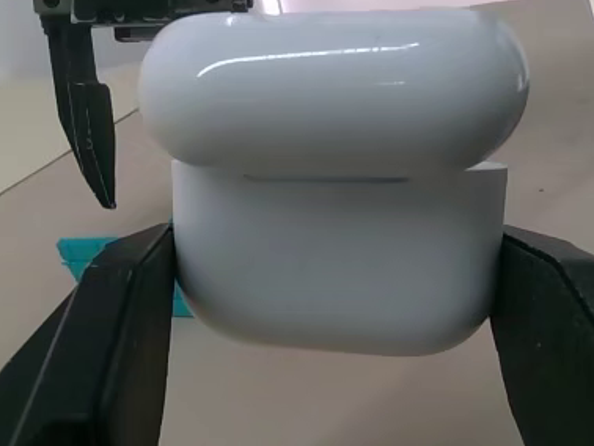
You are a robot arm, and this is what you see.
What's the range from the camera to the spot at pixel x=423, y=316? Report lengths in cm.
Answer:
8.8 centimetres
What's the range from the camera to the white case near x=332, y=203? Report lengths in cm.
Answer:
8.6 centimetres
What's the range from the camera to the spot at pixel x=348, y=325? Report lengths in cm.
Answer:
9.0 centimetres
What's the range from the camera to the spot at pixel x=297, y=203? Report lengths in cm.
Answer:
8.7 centimetres
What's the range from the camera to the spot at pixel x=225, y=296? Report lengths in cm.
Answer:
9.2 centimetres
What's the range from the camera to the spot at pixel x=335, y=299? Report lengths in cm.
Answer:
9.0 centimetres
